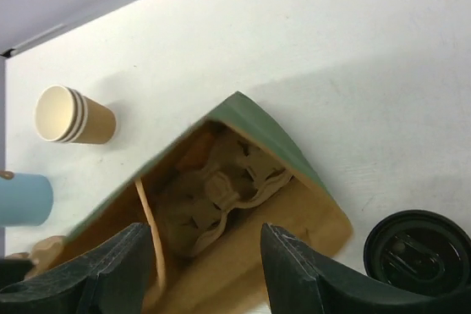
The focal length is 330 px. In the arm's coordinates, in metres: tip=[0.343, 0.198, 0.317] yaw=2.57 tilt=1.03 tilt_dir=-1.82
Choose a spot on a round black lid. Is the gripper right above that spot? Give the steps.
Round black lid: at (417, 251)
Spot straight below the gripper: (316, 205)
Error right in the picture ≈ 0.102 m
Error up in the picture ≈ -0.038 m
Picture right, in the arm's axes = (cos(yaw), sin(yaw)) = (cos(2.57), sin(2.57)) = (-0.841, 0.541)
Picture up, in the arm's axes = (-sin(yaw), cos(yaw)) = (-0.541, -0.841)
Move = error right * picture right + error up * picture up = 0.102 * (-0.841, 0.541) + (-0.038) * (-0.541, -0.841) = (-0.065, 0.087) m
Target = tip + move = (0.343, 0.198) + (-0.065, 0.087) = (0.278, 0.285) m
Distance to move = sqrt((-0.065)^2 + 0.087^2) = 0.109 m
Lined up (within 0.02 m)? 0.109 >= 0.02, so no
